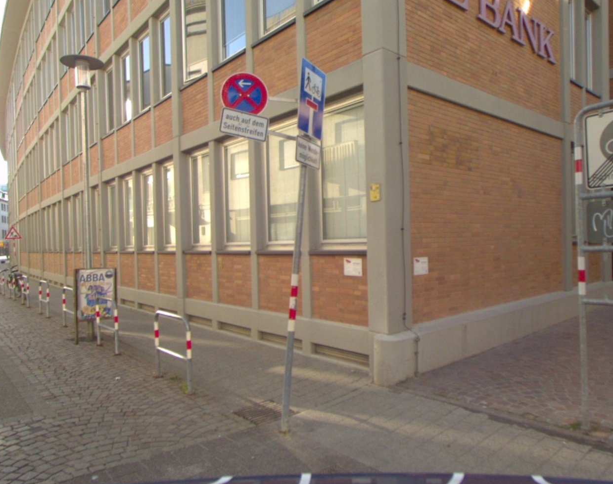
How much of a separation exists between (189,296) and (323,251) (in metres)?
3.76

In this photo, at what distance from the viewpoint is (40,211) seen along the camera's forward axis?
20661 millimetres

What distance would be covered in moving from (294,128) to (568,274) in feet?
23.9

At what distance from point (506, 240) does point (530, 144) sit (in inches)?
71.0

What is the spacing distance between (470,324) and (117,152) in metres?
9.64

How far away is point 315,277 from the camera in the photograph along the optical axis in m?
5.95

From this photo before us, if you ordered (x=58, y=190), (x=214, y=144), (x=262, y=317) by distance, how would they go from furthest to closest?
(x=58, y=190) > (x=262, y=317) > (x=214, y=144)

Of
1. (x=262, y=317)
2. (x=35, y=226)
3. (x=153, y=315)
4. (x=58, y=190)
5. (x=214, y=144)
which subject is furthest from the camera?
(x=35, y=226)

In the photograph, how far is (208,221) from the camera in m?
8.40

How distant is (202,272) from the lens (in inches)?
326

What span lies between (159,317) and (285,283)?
4.67m

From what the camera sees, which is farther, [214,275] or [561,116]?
[561,116]

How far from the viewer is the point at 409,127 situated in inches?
213

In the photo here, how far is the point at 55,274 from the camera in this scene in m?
18.7

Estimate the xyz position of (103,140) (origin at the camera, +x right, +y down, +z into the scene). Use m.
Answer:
(-5.64, -2.81, 12.59)

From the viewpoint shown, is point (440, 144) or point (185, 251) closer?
point (440, 144)

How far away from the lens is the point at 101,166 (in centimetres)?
1272

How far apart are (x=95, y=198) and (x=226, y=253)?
7.91 m

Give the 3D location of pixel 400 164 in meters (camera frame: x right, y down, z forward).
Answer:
(1.09, -0.89, 5.21)

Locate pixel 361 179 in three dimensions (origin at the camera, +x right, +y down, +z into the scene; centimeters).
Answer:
(68, -76, 553)

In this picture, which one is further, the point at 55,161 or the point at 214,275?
the point at 55,161

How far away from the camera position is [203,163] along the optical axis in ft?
28.1

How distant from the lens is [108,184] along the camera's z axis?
12355 mm
